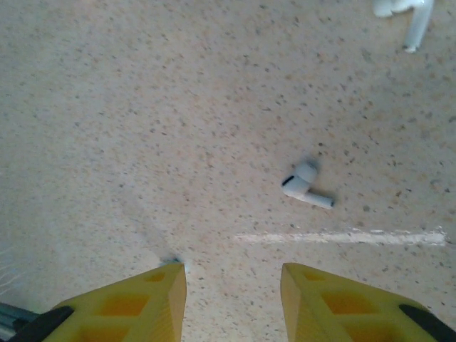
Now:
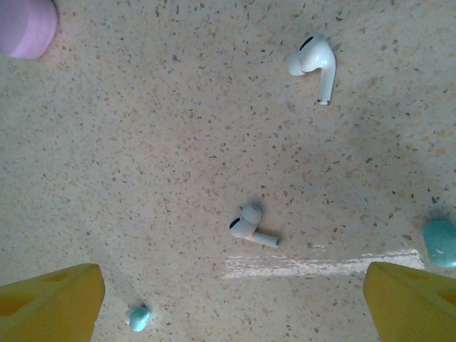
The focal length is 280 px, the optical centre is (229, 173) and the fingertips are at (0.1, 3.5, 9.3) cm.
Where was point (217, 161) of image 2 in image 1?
[271, 114]
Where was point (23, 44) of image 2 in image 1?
out of view
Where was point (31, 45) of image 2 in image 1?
out of view
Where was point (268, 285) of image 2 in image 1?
[313, 247]
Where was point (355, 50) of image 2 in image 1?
out of view
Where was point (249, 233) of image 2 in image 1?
[301, 192]
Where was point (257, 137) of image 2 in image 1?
[321, 89]
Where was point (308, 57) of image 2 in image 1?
out of view
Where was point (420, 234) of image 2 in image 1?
out of view
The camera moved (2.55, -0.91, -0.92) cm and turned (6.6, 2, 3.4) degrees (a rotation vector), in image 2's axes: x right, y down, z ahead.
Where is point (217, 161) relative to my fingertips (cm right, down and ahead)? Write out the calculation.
In image 1: (271, 114)
Lens distortion: small
Without the rotation = (271, 114) rotated by (-6.6, -2, -3.4) degrees = (258, 145)
Parallax in x = 258 - 217 = 41 px
Pixels from centre = 258 - 229 = 29 px
Depth = (focal length * move right - pixels from centre * move ahead) / parallax = (280 * 2.55 - 29 * (-0.92)) / 41 = (714 - (-26.68)) / 41 = 740.68 / 41 = 18.1 cm
Right of the camera = (x - centre x) * depth / focal length = (217 - 229) * 18.1 / 280 = -0.8 cm
Down from the camera = (y - centre y) * depth / focal length = (161 - 173) * 18.1 / 280 = -0.8 cm
From the fingertips = (right, down, depth) - fingertips = (-0.8, -0.8, 18.1) - (0.1, 3.5, 9.3) = (-0.9, -4.3, 8.8) cm
Would closing now pinch that exact spot? no
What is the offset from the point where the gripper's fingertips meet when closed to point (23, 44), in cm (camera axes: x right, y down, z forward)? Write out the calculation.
In image 1: out of view, so can't triangulate
Estimated depth ~ 21.2 cm
Right of the camera ~ -15.8 cm
Down from the camera ~ -9.9 cm
From the fingertips = (right, down, depth) - fingertips = (-15.8, -9.9, 21.2) - (0.1, 3.5, 9.3) = (-15.9, -13.4, 11.9) cm
Would closing now pinch that exact spot? no
